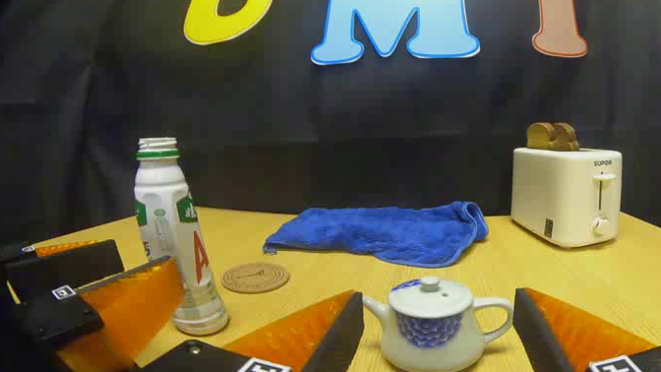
### What depth would a depth sensor at the camera report for the coaster at 257,278? Tell me briefly.
It's 39.2cm away.

### Tell me if the blue towel at 390,230 is nearer to the camera than 100cm. Yes or no?
Yes.

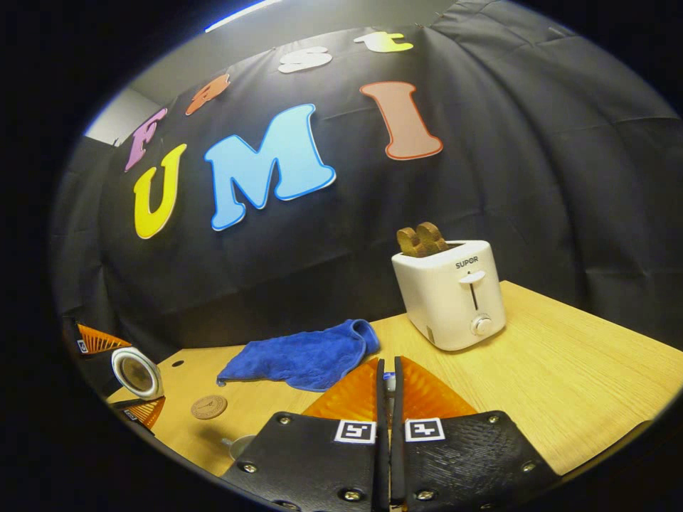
### What depth would a depth sensor at the camera report for the blue cloth at 303,355? Tell me briefly.
It's 38.6cm away.

### Tell me if the white toaster at 453,296 is nearer to the camera than 40cm. Yes or no?
Yes.

